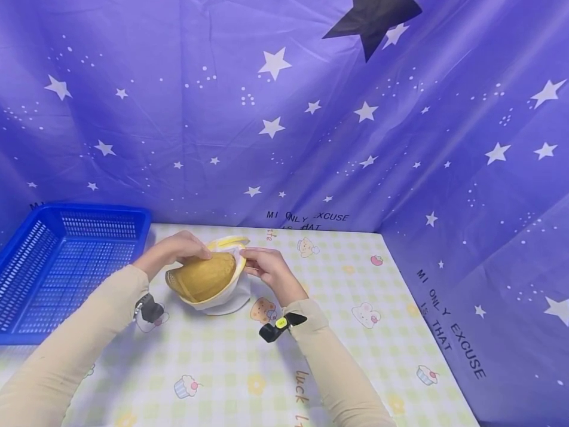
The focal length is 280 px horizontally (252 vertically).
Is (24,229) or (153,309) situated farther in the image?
(24,229)

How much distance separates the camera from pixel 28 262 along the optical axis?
55.5cm

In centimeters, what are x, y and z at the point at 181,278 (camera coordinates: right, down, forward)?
(-20.3, 14.3, 53.5)

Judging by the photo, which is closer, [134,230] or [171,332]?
[171,332]

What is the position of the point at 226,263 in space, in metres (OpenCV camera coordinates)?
(-0.122, 0.117, 0.576)

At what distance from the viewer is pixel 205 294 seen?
54.9cm

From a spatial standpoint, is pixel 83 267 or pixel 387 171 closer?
pixel 83 267

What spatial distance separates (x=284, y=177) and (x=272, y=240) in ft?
0.738

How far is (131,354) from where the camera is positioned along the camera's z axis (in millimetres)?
527

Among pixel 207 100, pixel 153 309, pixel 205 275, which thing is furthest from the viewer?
pixel 205 275

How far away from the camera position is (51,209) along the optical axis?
0.608m

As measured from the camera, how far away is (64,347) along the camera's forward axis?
320 mm

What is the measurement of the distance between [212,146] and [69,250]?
46.4 cm

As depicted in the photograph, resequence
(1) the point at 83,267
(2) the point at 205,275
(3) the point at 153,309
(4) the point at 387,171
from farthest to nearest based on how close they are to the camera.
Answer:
(4) the point at 387,171 → (1) the point at 83,267 → (2) the point at 205,275 → (3) the point at 153,309

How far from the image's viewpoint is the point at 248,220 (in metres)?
0.826

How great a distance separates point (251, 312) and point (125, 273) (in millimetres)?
339

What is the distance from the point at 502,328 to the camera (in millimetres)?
548

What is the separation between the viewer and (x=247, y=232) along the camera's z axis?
82.3 centimetres

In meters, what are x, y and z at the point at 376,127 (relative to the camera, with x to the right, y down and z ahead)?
(0.197, -0.209, 0.637)

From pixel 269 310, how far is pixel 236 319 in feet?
0.268

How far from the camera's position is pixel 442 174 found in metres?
0.728

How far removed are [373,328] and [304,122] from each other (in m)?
0.553

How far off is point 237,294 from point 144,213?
1.024 feet
